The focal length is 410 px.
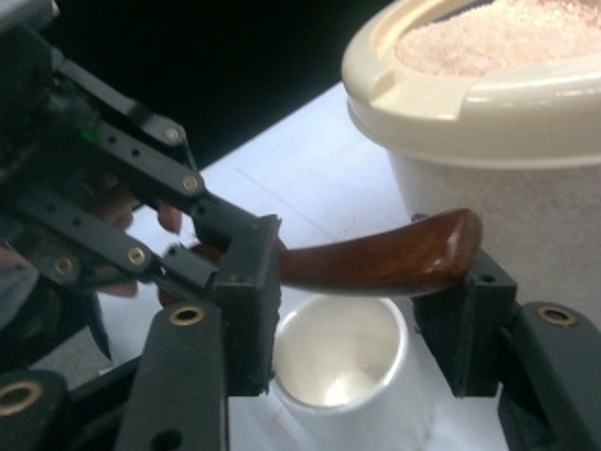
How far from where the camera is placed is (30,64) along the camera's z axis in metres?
0.146

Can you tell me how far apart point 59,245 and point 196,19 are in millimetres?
1050

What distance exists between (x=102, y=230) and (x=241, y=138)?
111.9 centimetres

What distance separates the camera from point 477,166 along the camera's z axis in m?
0.132

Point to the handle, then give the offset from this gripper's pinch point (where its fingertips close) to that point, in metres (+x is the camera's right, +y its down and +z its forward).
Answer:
(382,258), offset (0.006, 0.000, -0.028)

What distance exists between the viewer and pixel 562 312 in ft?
0.232

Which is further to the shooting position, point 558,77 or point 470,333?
point 558,77

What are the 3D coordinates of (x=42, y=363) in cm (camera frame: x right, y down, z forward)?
(-23.3, 12.5, 37.1)

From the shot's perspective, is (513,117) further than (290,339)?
No

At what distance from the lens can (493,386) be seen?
0.264ft

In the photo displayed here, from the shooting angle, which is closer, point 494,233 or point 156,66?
point 494,233

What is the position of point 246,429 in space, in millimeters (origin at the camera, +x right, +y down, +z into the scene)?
(-31, 120, 240)

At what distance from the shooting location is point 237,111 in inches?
46.47

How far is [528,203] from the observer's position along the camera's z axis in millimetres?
145

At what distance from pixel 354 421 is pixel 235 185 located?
358mm

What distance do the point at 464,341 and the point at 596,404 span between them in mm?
29

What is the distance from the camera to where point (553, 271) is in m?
0.161

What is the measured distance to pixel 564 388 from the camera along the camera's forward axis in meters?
0.055
